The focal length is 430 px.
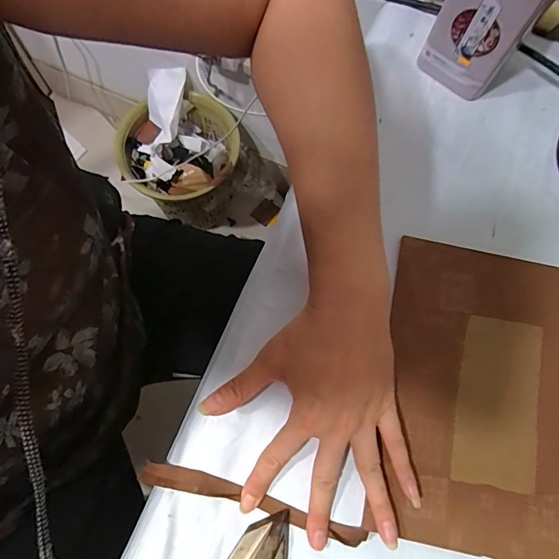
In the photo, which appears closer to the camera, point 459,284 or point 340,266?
point 340,266

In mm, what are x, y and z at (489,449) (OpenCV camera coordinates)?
(161, 131, 333)

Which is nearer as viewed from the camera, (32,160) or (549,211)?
(32,160)

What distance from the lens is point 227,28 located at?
0.931 feet

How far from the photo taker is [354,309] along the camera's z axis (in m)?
0.277

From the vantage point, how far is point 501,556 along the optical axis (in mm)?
311

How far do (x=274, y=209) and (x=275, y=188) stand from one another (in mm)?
62

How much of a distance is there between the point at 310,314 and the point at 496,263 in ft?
0.620

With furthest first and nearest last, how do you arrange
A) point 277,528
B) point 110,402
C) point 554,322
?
point 110,402
point 554,322
point 277,528

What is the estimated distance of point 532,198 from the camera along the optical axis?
396mm

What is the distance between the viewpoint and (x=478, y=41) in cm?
36.8

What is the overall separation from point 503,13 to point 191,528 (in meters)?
0.453

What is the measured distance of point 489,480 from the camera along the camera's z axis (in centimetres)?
32.6

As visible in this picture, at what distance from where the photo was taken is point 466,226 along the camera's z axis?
38.0 centimetres

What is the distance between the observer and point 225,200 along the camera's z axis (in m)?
1.094

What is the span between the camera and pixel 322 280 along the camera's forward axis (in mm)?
281

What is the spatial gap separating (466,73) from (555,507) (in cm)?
36.5

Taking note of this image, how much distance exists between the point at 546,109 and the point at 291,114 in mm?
278

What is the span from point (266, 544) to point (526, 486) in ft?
0.651

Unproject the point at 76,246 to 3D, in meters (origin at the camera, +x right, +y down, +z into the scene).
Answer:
(-0.131, -0.021, 0.273)

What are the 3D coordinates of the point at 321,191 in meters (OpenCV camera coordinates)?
(0.027, -0.057, 0.282)

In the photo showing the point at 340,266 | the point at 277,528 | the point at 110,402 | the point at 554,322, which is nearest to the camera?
the point at 340,266

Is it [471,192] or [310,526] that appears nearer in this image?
[310,526]
